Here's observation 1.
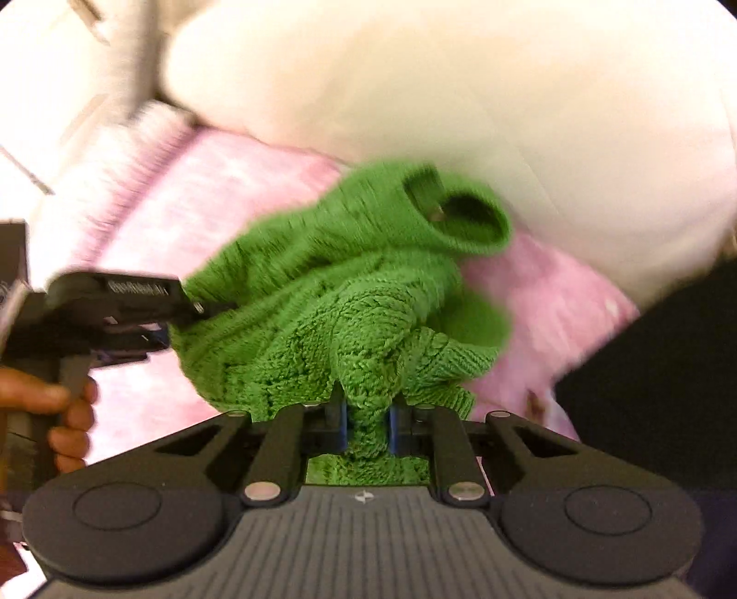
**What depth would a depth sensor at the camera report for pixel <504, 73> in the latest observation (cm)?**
Around 19.3cm

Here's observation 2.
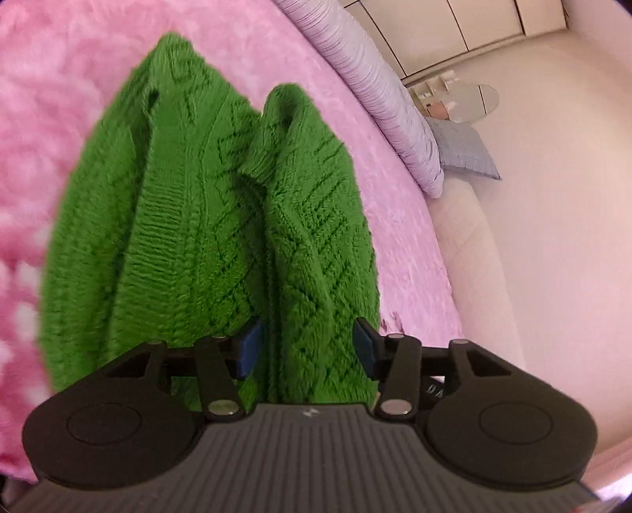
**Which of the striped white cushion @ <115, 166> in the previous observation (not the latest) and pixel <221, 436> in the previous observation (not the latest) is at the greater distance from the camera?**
The striped white cushion @ <115, 166> in the previous observation (not the latest)

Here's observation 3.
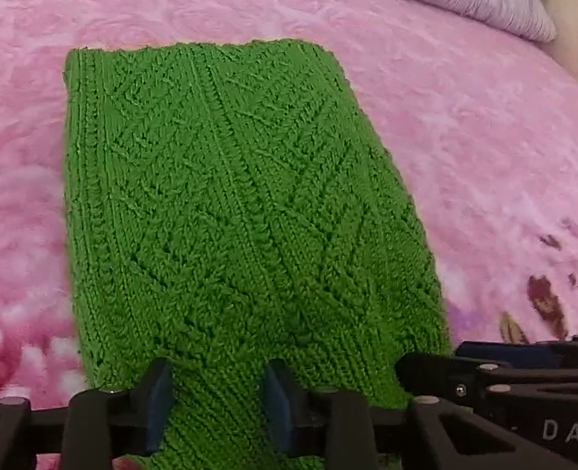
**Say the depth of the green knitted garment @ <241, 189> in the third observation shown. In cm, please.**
Around 20.1cm

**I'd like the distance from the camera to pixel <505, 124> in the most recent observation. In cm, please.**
Around 56.5cm

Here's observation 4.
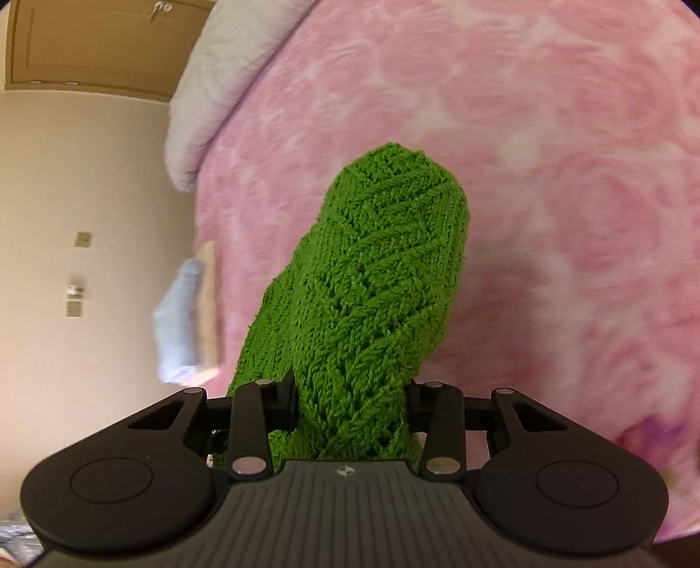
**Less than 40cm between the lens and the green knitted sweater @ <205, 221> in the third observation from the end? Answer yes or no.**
Yes

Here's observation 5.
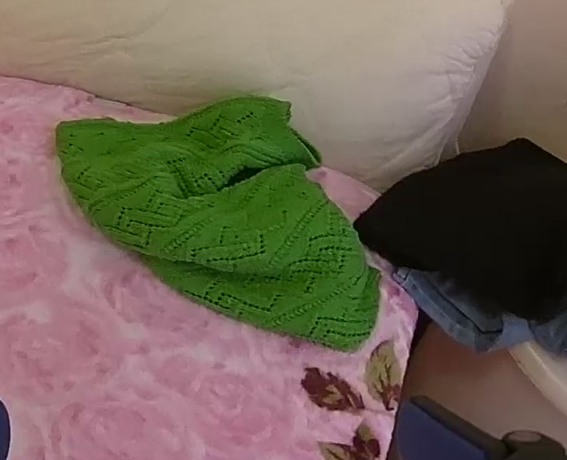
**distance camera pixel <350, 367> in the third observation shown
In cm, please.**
Around 16.8cm

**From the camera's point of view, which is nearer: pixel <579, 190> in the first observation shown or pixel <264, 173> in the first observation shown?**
Pixel <579, 190> in the first observation shown

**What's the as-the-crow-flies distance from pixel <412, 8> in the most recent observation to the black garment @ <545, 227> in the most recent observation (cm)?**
Around 29.1cm

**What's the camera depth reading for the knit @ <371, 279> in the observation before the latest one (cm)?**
Around 10.5cm

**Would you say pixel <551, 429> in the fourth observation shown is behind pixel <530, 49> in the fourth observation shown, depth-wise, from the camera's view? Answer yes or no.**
No

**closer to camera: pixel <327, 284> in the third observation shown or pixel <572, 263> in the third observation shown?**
Pixel <327, 284> in the third observation shown

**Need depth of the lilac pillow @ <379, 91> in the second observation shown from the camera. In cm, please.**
Around 84.9cm

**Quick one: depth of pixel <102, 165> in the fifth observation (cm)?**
Around 58.8cm

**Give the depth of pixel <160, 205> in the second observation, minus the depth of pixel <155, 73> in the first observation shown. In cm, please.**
-40.5cm

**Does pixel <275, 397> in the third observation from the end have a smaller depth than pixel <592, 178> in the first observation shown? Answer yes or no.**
Yes

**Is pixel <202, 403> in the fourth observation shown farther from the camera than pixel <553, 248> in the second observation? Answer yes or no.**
No

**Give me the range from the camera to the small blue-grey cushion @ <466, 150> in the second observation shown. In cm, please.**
Around 126.4cm

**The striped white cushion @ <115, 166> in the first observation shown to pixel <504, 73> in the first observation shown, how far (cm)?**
Around 77.2cm

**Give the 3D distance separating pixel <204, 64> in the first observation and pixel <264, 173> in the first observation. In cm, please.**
Around 26.6cm

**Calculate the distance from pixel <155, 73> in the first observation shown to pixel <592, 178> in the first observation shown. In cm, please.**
Around 86.2cm

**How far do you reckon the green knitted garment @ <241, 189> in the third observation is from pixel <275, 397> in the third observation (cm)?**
Around 10.5cm

